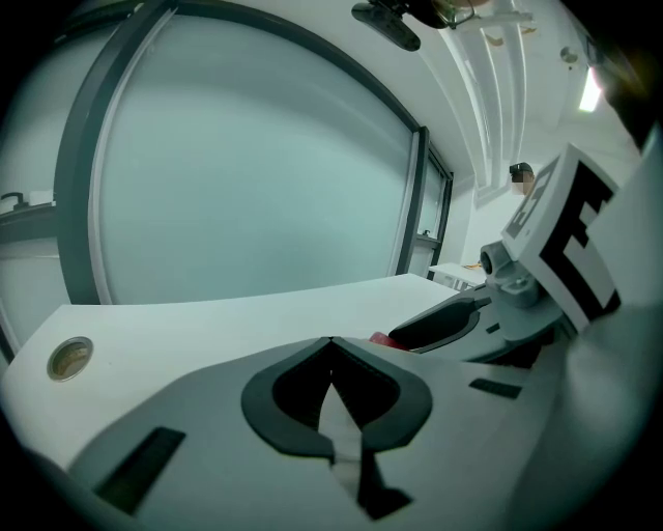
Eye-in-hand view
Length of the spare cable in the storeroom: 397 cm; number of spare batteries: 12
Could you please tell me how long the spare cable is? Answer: The spare cable is 397 cm long.
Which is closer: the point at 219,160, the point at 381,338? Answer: the point at 381,338
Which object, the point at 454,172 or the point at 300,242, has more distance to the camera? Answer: the point at 454,172
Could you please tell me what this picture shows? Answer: It is a wide-angle view from a gripper over a white table, with a large frosted panel in a dark frame behind it and a block with a black-and-white pattern on the right.
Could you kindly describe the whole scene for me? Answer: A grey gripper with dark jaws fills the foreground, above a white tabletop that has a round hole with a rim on the left. Behind the table is a large frosted panel in a dark frame, and on the right is another grey device with a black-and-white patterned block. The ceiling is white, with a bright light at the upper right.
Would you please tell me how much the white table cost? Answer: I'm sorry, but the photo can't show what the table cost.
